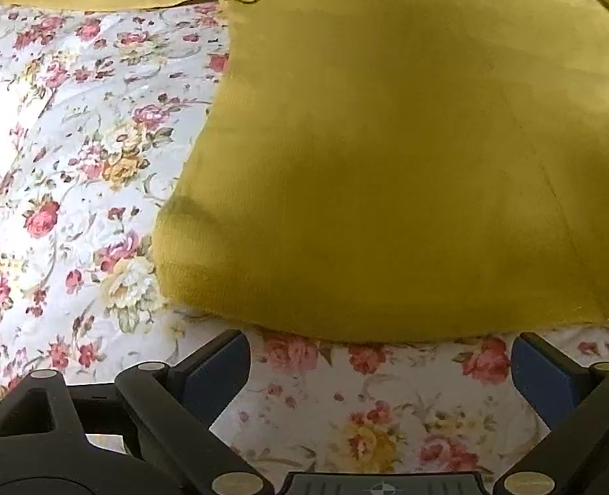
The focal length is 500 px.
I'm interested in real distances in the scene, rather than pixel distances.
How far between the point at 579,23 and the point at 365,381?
1.409 feet

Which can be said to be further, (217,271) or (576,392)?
(217,271)

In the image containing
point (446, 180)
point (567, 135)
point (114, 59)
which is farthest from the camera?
point (114, 59)

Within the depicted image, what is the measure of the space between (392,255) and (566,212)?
111 millimetres

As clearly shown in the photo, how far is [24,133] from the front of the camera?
14.45 inches

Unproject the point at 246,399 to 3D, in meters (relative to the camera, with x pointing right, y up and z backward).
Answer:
(-0.024, -0.060, -0.191)

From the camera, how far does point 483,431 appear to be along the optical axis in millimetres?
181

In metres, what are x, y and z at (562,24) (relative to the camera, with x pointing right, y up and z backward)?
(0.249, 0.222, -0.403)

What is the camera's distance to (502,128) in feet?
0.98

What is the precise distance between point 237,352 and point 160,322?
86 millimetres

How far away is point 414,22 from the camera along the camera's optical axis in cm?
37.9

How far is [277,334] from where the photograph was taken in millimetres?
208

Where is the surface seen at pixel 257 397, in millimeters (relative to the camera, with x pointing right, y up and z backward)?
(-20, -60, -192)

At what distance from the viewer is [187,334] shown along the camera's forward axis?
0.671 feet

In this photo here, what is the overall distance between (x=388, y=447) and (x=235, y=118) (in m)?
0.20

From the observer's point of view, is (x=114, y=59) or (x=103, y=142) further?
(x=114, y=59)

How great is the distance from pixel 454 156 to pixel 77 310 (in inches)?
8.78

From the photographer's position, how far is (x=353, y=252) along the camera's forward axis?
0.23 m

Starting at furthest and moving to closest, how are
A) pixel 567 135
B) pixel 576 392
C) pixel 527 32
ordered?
pixel 527 32, pixel 567 135, pixel 576 392

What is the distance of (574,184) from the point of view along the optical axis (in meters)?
0.27

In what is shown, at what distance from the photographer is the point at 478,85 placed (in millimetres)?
326

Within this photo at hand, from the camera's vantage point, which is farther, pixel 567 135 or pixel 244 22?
pixel 244 22

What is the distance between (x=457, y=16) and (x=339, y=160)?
0.23 meters
